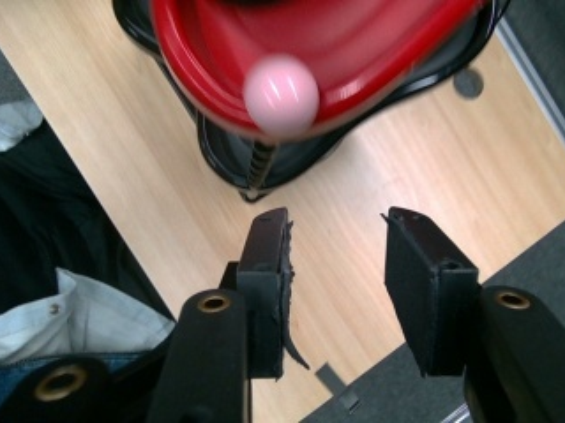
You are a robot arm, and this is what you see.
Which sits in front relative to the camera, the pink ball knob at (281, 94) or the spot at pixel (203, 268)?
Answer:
pink ball knob at (281, 94)
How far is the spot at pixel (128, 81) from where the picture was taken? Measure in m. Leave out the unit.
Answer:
0.49
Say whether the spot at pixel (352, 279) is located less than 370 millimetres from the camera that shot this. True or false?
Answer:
false
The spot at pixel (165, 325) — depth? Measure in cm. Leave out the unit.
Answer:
52
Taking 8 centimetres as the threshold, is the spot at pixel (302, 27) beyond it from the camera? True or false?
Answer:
true
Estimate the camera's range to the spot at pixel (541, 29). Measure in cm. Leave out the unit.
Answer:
122
